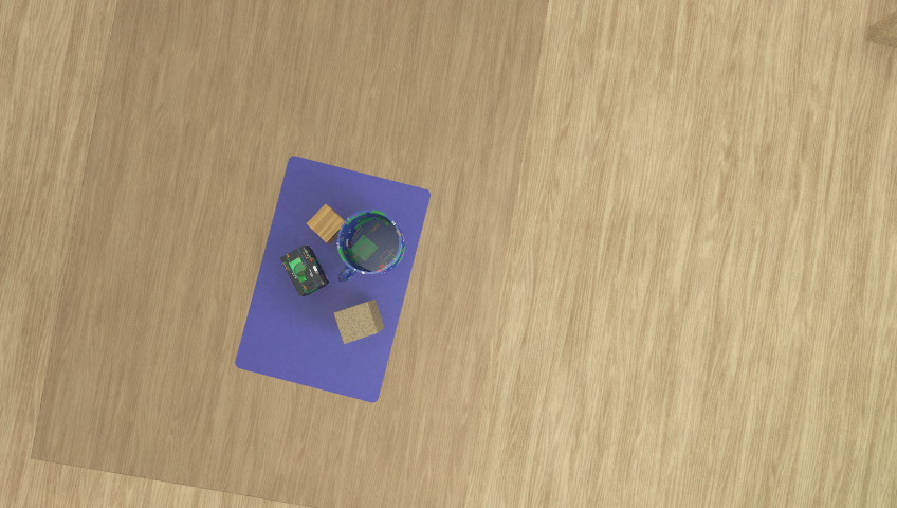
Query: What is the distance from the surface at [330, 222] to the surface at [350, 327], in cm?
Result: around 17cm
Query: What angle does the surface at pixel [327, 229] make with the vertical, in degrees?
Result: around 90°
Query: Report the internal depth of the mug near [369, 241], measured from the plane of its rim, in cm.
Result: around 11cm
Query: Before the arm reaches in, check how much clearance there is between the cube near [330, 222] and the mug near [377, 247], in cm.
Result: around 1cm
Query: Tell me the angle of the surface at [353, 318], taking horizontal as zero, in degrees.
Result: around 0°
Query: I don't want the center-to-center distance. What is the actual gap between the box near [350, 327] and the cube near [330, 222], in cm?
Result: around 10cm
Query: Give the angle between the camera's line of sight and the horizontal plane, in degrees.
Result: around 88°
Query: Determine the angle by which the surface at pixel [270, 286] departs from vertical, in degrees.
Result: around 90°
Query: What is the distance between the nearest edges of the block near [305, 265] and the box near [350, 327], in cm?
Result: around 5cm
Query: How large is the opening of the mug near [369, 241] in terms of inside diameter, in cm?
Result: around 8cm
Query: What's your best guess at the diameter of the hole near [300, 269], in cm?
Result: around 2cm
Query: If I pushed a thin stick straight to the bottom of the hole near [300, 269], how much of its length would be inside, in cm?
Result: around 1cm
